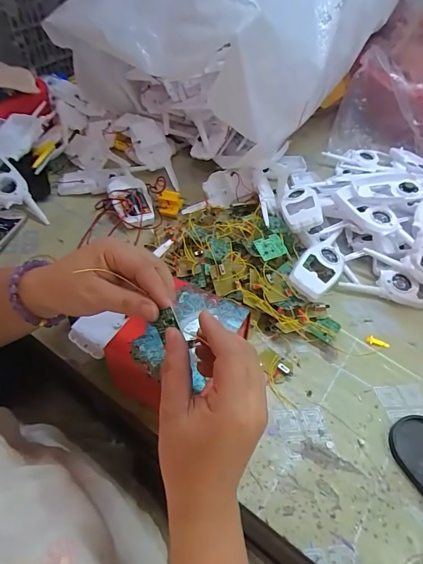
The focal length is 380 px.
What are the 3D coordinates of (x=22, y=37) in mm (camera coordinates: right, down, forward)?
(-700, -907, 1419)

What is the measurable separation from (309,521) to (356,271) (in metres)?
0.355

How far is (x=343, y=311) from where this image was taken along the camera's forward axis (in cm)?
52.8

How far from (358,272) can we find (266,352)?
21.4 centimetres

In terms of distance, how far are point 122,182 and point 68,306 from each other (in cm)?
40.1

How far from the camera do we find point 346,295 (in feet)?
1.792

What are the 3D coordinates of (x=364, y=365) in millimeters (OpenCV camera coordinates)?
(190, 104, 477)

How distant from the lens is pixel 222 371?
0.770 feet

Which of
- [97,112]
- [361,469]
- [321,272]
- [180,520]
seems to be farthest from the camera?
[97,112]

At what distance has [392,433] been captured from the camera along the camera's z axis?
418 millimetres

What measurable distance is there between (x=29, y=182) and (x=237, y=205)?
14.72 inches

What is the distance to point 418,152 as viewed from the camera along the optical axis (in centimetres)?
77.1

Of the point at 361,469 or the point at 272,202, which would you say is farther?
the point at 272,202

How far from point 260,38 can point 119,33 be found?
8.80 inches

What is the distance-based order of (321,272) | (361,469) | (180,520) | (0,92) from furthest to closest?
1. (0,92)
2. (321,272)
3. (361,469)
4. (180,520)

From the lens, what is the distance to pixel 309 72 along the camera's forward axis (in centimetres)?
58.9

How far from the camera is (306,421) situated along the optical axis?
16.77 inches

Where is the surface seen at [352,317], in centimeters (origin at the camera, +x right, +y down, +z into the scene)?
(19.1, 4.8, 52.1)

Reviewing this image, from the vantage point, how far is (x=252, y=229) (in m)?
0.574

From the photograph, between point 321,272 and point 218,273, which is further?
point 321,272

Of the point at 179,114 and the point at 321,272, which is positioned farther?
the point at 179,114

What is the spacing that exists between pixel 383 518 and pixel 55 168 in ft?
2.418

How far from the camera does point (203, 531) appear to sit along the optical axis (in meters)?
0.235
